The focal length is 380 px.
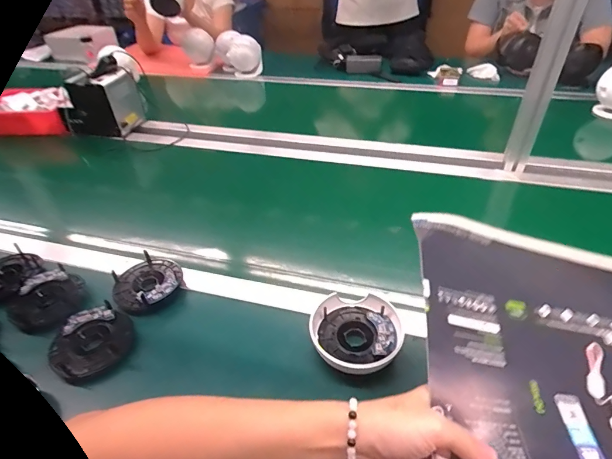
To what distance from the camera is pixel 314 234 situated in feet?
3.375

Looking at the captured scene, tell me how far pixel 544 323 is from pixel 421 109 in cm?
178.3

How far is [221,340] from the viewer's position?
0.523 meters

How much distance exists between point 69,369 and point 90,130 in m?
0.785

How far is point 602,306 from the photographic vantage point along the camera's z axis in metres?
0.371

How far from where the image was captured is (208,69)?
4.921ft

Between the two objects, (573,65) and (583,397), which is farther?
(573,65)

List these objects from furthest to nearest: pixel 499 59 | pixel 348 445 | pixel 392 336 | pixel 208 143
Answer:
pixel 499 59, pixel 208 143, pixel 392 336, pixel 348 445

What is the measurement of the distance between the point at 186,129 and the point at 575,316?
0.958 m

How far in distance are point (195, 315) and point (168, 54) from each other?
1306 mm

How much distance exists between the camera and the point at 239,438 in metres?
0.269

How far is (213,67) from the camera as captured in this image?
4.868 feet

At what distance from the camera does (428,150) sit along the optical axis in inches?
36.35

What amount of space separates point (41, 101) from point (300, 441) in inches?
48.06

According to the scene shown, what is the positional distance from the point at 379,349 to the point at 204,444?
264 millimetres

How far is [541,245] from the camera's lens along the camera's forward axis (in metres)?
0.387

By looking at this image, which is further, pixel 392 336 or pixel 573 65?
pixel 573 65

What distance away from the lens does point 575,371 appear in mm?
324

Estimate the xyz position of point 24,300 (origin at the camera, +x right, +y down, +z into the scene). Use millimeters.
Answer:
(-426, 107, 577)

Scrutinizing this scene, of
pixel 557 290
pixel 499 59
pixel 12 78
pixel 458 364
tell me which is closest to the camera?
pixel 458 364

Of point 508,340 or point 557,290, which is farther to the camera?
point 557,290

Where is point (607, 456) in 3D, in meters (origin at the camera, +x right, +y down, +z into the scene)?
(0.221, 0.167, 0.280)

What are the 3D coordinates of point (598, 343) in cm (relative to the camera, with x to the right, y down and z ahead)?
(26.9, 10.5, 35.1)
